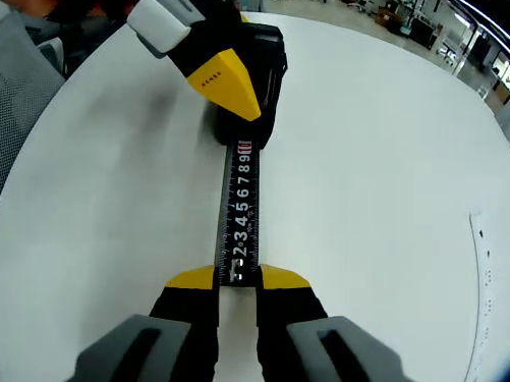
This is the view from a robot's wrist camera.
Operator: I'm about to grab the tape measure at (235, 260). How wide is it?
1) 92 mm
2) 23 mm
3) 36 mm
4) 58 mm
Robot: 2)
